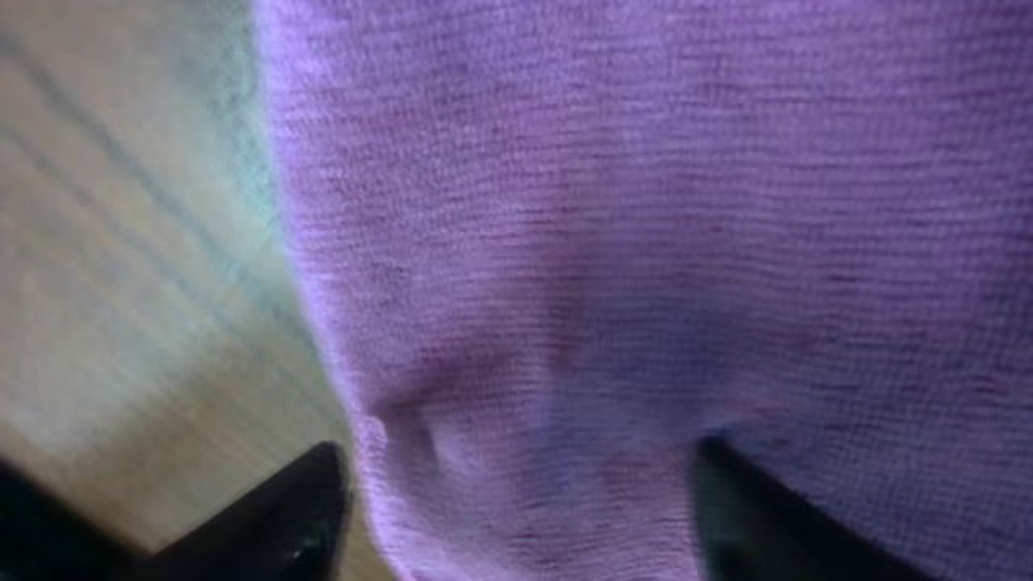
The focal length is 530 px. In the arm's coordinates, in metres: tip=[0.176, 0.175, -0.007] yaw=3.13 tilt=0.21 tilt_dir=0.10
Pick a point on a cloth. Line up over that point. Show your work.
Cloth: at (657, 212)
Spot straight below the gripper: (514, 465)
Error right in the picture ≈ 0.020 m
Error up in the picture ≈ 0.049 m
Picture right, in the arm's axes = (cos(yaw), sin(yaw)) = (cos(3.13), sin(3.13)) = (-1.000, 0.012)
Picture up, in the arm's axes = (-sin(yaw), cos(yaw)) = (-0.012, -1.000)
Move = error right × picture right + error up × picture up = 0.020 × (-1.000, 0.012) + 0.049 × (-0.012, -1.000) = (-0.021, -0.049) m
Target = tip + move = (0.176, 0.175) + (-0.021, -0.049) = (0.155, 0.126) m
Distance to move = √((-0.021)² + (-0.049)²) = 0.053 m
Lined up already (within 0.02 m)? 0.053 ≥ 0.02, so no
